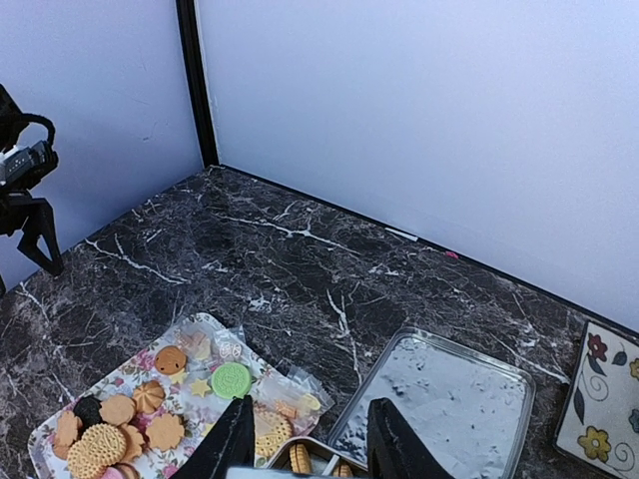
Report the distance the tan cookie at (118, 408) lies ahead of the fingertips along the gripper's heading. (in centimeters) 12.9 cm.
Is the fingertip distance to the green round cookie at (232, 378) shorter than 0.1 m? No.
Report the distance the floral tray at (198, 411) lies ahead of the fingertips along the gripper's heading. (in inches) 5.8 in.
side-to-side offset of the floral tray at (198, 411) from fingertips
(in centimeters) 12.0 cm left.
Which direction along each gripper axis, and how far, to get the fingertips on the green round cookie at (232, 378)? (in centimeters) 8.6 cm left, 19.8 cm down, 18.5 cm forward.
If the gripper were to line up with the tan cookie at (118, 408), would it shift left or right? Left.
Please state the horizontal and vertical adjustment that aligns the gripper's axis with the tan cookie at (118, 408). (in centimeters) 20.8 cm left, 20.6 cm down.
